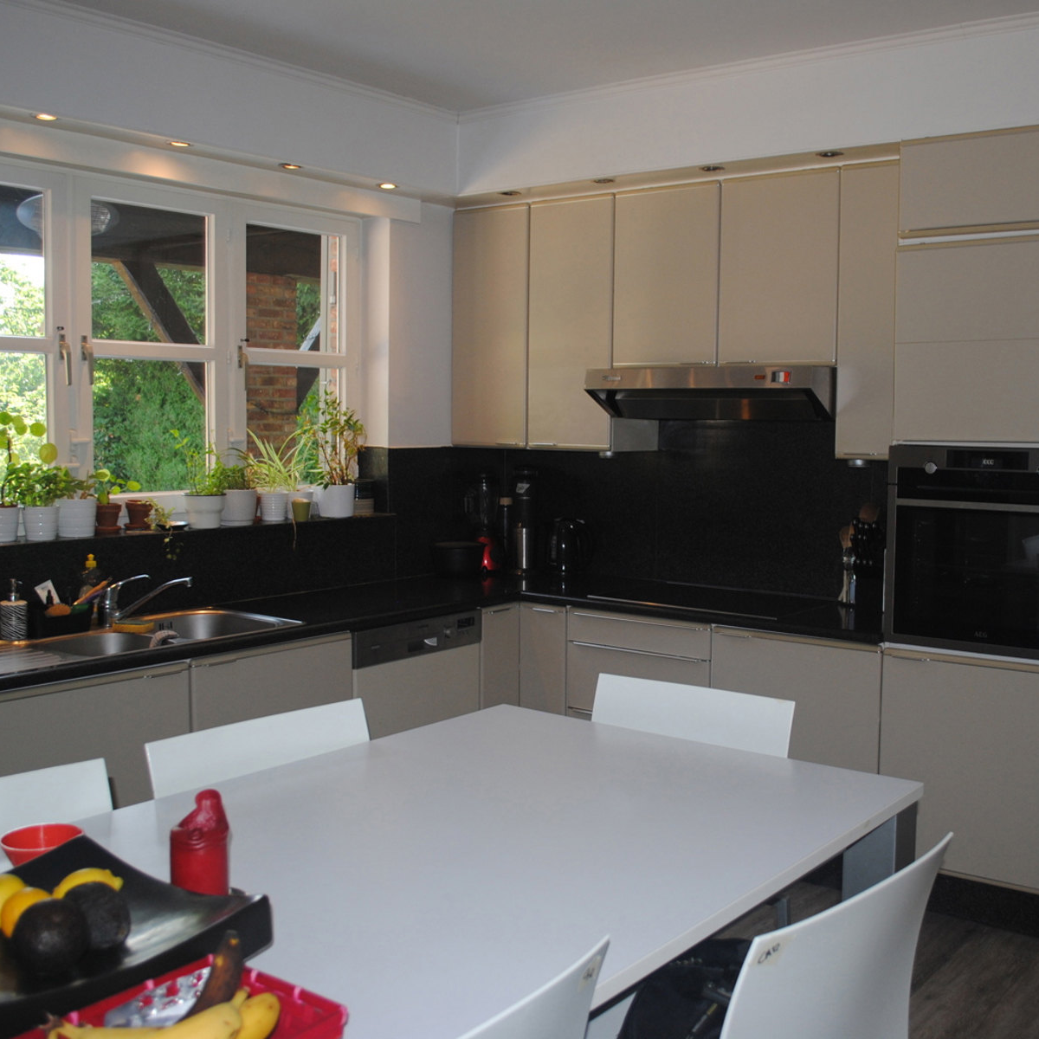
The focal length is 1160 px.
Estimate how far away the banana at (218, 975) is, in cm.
134.0
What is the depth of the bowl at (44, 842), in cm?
182.7
